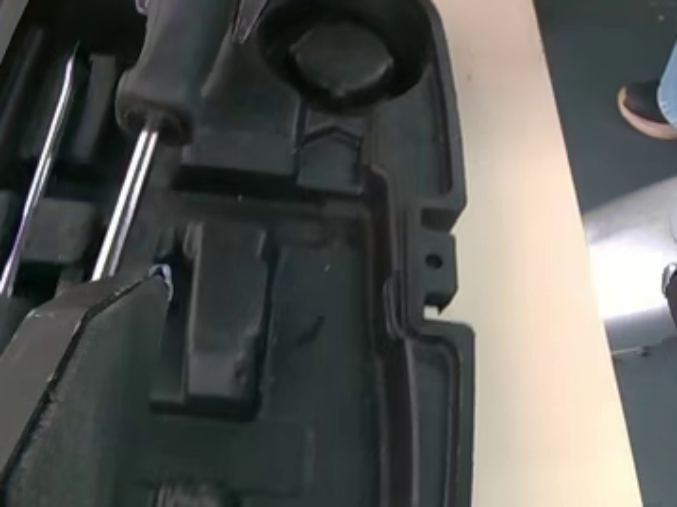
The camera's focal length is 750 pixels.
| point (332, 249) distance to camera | 220 millimeters |
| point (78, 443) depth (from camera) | 72 millimeters |
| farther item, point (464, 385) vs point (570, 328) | Point (570, 328) |
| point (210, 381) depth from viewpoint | 182 millimeters |
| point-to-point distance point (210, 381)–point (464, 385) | 62 millimeters |
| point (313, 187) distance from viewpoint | 224 millimeters |
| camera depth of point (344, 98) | 239 millimeters |
